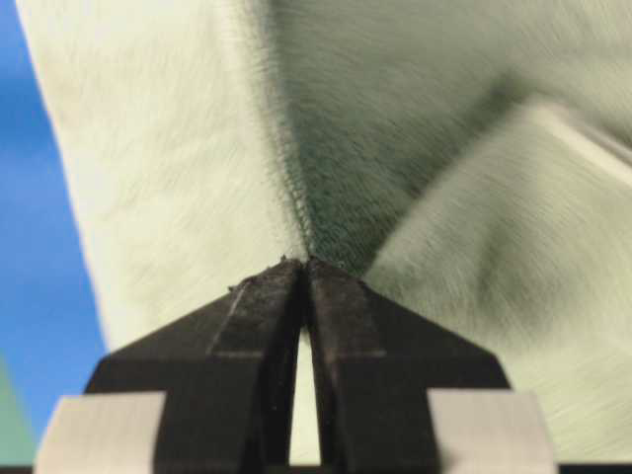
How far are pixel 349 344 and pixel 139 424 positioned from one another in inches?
1.28

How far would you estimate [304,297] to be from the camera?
14.6 cm

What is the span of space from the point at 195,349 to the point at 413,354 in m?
0.03

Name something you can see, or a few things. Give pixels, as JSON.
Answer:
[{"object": "towel", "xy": [178, 148]}]

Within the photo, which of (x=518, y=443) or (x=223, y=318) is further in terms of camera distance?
(x=223, y=318)

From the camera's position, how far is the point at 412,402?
0.08 metres

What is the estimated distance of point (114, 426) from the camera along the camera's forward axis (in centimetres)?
7.7

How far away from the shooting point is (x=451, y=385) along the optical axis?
0.08m

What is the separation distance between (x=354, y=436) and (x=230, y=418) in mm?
15

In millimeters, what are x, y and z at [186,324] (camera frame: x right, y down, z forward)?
(-20, 12, 102)

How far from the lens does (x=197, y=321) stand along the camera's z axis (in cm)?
10.4

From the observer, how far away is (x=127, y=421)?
7.7cm

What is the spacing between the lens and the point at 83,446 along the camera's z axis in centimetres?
7.5

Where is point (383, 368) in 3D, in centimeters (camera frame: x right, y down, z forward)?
(1.0, 1.6, 8.5)

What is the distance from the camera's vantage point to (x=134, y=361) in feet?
0.28
